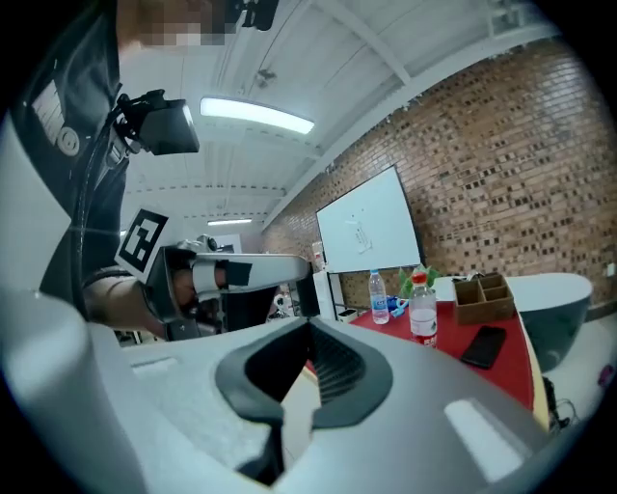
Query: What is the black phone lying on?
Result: The red tabletop
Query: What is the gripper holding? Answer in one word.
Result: Nothing
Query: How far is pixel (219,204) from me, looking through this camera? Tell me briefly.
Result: 3.40 meters, roughly.
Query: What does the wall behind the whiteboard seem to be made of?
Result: The wall seems to be made of bricks.
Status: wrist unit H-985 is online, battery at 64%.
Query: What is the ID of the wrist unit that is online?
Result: The wrist unit's ID is H-985.
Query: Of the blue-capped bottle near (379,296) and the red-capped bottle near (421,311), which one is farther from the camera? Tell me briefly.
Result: It's the blue-capped bottle.
